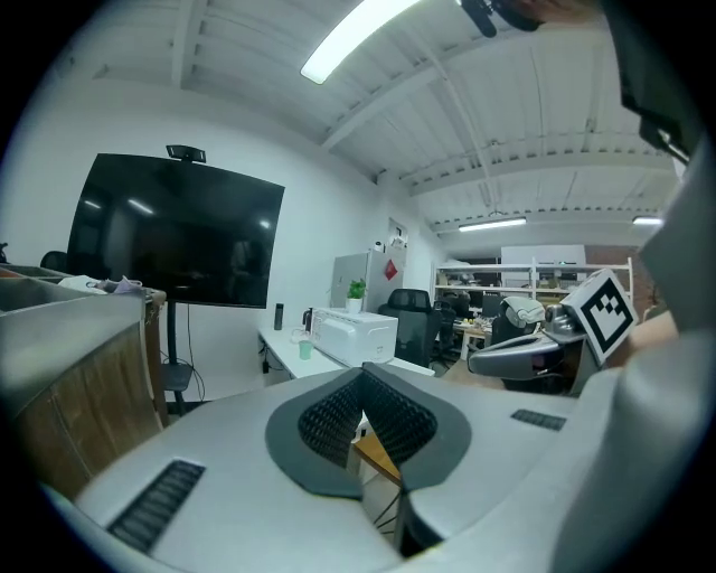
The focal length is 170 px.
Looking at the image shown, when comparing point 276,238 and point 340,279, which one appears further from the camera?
point 340,279

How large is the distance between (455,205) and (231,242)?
338.4cm

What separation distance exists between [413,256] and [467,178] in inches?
53.21

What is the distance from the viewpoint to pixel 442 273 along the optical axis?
3453 millimetres

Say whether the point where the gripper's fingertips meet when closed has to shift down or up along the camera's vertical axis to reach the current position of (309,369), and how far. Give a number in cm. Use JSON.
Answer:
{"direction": "down", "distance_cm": 33.9}

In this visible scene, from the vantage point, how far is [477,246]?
357.4cm

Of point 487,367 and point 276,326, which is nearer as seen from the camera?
point 487,367

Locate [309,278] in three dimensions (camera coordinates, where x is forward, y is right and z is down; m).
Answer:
(1.578, -0.488, -0.059)

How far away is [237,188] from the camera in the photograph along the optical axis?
68.4 centimetres

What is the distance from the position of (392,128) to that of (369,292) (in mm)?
1763

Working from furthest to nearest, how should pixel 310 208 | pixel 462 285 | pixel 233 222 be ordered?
pixel 462 285 > pixel 310 208 > pixel 233 222

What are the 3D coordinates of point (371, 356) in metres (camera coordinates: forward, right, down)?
(0.778, 0.056, 0.350)

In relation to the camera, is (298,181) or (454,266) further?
(454,266)

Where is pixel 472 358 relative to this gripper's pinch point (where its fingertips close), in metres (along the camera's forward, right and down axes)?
(0.065, 0.130, 0.038)

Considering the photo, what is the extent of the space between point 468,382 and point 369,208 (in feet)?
6.886

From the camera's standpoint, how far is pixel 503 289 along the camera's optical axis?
8.310 feet

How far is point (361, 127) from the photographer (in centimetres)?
143.1

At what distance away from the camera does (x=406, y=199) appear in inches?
92.32

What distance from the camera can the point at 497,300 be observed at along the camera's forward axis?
2.329 m

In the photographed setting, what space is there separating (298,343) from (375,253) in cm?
90.8

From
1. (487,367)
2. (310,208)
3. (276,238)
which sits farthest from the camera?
(310,208)

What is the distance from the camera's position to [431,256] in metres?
3.565

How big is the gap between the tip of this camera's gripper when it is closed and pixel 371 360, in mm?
744

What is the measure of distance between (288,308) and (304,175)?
1.307 meters

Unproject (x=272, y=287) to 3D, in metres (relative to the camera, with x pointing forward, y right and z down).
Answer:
(1.339, -0.745, 0.024)

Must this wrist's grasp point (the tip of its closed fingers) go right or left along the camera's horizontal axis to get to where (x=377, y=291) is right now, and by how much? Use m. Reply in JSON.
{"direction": "right", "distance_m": 0.138}

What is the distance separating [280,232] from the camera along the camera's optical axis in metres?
1.361
